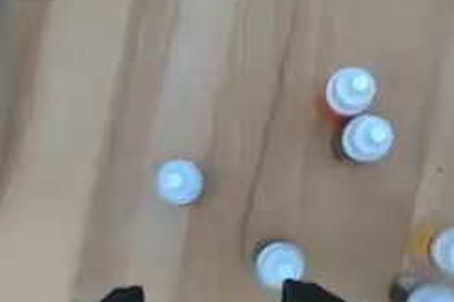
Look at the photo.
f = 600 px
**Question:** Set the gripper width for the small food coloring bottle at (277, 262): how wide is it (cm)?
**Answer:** 1.9 centimetres

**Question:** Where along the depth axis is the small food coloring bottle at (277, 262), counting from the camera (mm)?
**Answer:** 227 millimetres

